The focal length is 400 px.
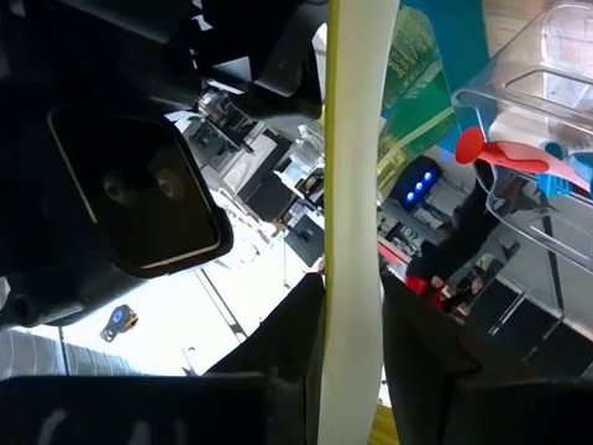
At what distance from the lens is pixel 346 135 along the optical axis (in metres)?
0.089

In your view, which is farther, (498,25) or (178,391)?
(498,25)

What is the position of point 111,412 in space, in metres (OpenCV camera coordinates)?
(-0.016, 0.017, 0.036)

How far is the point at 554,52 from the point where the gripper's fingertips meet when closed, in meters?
0.345

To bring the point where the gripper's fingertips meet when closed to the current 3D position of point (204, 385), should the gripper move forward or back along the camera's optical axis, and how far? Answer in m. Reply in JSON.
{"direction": "back", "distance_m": 0.073}

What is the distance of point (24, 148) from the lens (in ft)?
0.340

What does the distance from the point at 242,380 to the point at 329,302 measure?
0.059 m

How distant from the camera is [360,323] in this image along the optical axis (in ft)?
0.313

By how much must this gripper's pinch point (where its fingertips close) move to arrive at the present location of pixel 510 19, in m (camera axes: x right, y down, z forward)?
(0.170, -0.197, 0.228)

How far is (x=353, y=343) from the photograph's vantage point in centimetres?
9.5

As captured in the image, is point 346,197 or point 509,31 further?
point 509,31

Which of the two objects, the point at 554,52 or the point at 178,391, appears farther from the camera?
the point at 554,52

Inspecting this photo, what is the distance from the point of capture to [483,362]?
59mm

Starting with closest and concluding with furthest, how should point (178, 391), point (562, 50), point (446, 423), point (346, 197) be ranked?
point (178, 391)
point (446, 423)
point (346, 197)
point (562, 50)

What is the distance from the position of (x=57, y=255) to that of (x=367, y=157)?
8.2cm

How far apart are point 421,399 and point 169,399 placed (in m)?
0.048

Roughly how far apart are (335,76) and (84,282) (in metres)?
0.080

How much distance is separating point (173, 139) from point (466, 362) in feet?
0.359

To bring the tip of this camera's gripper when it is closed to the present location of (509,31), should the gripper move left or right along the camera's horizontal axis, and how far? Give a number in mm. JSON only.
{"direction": "right", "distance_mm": 176}

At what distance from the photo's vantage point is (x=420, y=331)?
71 millimetres

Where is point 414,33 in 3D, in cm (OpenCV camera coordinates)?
(10.7, -17.0, 35.5)

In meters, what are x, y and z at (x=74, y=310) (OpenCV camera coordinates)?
(-0.055, 0.022, 0.103)

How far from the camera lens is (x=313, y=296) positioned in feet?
0.292

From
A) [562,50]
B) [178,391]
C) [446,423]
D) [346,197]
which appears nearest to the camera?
[178,391]

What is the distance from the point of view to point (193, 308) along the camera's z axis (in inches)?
154.25

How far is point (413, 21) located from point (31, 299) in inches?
13.95

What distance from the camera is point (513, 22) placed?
337 mm
